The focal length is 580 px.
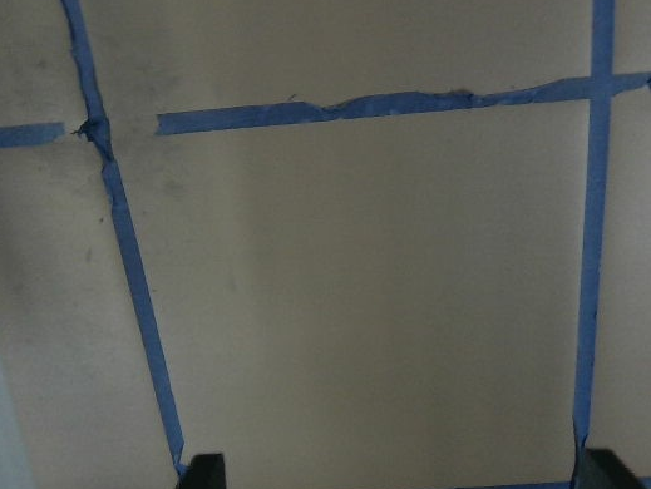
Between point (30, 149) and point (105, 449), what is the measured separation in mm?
182

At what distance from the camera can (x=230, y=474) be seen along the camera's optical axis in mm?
359

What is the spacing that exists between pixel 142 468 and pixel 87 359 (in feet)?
0.261

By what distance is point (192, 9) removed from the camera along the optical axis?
0.268 metres

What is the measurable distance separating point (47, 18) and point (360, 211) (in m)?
0.170

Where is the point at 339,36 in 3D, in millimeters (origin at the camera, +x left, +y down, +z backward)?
(-6, -95, -267)

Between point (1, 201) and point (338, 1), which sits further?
point (1, 201)

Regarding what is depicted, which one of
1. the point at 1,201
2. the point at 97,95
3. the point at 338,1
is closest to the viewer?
the point at 338,1

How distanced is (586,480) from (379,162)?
0.598ft

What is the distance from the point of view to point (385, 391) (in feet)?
1.086

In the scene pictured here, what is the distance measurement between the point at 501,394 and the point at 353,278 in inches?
4.34

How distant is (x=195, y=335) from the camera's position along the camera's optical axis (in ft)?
1.071

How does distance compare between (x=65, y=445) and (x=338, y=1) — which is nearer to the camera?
(x=338, y=1)

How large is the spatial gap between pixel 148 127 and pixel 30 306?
124 mm

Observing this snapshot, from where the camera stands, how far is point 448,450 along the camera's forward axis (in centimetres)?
34.2

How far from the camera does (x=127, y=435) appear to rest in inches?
13.91

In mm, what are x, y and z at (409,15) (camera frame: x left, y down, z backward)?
(-38, -103, -262)

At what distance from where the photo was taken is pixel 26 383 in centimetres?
34.5

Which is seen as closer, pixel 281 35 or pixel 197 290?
pixel 281 35

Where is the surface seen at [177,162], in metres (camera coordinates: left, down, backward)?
(0.073, -0.041, -0.293)

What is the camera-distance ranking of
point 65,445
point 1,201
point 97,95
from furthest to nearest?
point 65,445
point 1,201
point 97,95

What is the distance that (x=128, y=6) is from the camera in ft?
0.885

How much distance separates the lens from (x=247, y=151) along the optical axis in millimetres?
289
